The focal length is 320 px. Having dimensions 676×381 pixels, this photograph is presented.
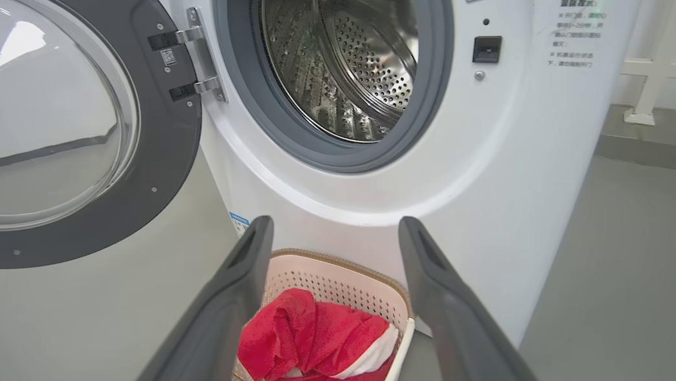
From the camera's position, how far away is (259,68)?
1.513ft

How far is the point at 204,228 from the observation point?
0.810 meters

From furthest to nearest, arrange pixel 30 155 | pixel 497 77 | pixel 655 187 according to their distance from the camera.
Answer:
1. pixel 655 187
2. pixel 30 155
3. pixel 497 77

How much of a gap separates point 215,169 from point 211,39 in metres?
0.244

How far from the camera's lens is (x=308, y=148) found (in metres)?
0.450

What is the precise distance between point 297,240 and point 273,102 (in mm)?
238

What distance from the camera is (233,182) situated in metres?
0.578

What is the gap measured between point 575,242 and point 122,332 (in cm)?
87.5

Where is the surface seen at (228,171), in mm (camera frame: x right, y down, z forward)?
(-199, -35, 567)

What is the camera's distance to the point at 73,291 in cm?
67.9

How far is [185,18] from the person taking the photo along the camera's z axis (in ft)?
1.380

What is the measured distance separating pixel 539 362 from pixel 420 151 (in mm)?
363

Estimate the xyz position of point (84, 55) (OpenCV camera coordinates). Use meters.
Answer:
(-0.299, -0.159, 0.345)

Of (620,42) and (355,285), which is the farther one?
(355,285)

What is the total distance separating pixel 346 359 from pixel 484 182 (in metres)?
0.270

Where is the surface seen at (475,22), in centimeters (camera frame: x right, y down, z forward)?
(11.2, -13.6, 25.0)

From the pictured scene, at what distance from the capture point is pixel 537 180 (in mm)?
274

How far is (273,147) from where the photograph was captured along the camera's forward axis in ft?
1.592

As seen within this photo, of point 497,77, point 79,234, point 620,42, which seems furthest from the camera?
point 79,234

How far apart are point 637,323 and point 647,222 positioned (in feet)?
0.843

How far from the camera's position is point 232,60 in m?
0.427

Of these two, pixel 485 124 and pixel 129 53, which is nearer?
pixel 485 124

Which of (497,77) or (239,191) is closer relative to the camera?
(497,77)
